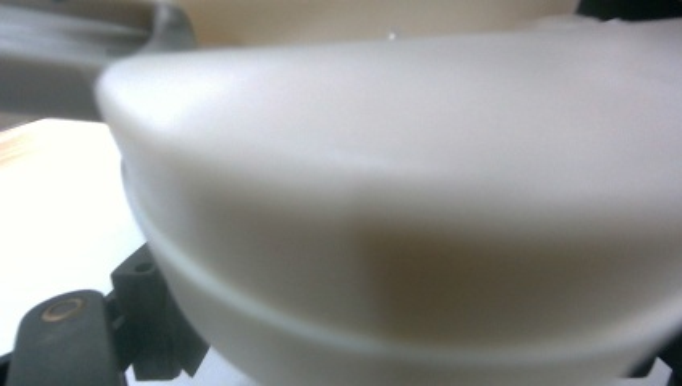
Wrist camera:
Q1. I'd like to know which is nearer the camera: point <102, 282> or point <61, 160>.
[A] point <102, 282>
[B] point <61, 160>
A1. [A] point <102, 282>

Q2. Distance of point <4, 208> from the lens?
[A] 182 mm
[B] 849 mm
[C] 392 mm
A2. [A] 182 mm

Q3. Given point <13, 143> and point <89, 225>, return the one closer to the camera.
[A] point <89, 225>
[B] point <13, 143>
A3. [A] point <89, 225>

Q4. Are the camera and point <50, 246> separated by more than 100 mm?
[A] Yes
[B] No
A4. [A] Yes

